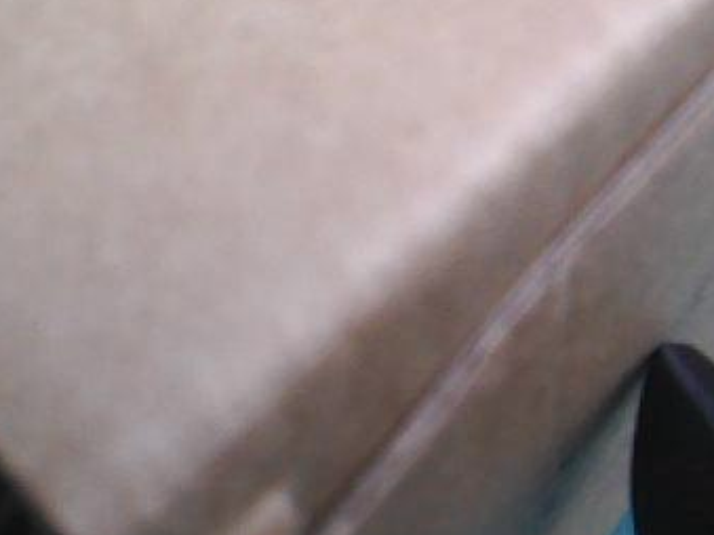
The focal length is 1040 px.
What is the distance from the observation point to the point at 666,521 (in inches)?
4.41

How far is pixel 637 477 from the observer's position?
12.1 centimetres

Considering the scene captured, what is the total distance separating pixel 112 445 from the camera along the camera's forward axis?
0.057 m

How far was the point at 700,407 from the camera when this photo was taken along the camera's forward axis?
0.337 ft

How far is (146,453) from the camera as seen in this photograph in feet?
0.187

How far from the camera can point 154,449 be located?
0.187 ft

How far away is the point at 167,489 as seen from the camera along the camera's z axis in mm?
57

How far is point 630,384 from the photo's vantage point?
0.132 meters

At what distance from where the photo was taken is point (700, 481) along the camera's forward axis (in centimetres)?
10.2
